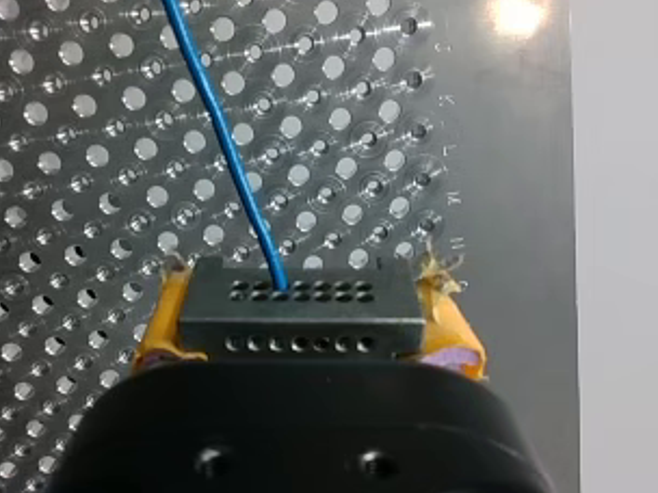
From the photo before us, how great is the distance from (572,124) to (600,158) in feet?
0.086

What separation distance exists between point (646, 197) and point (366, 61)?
0.138 metres

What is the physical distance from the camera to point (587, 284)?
30.1 cm

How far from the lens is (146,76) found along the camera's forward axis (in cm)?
25.5

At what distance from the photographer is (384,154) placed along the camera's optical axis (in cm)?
26.9

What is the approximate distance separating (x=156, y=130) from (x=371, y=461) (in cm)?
21.5

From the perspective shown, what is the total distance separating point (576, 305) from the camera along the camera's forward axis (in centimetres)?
29.4

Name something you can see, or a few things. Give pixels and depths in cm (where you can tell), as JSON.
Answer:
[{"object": "blue cable", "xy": [224, 137]}, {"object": "black connector", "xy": [293, 318], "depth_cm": 11.5}]

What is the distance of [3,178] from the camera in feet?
0.866

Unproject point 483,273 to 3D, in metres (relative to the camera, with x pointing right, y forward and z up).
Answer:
(0.067, 0.286, -0.012)

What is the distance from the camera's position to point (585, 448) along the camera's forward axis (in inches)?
12.90

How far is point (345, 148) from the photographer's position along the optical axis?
0.876ft

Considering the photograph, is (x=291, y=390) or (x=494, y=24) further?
(x=494, y=24)

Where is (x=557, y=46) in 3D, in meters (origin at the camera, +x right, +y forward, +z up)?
(0.089, 0.259, 0.078)

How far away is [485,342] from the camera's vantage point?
29.6 centimetres

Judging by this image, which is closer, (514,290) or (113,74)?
(113,74)

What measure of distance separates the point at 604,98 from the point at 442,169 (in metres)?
0.074

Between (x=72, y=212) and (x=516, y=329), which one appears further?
(x=516, y=329)
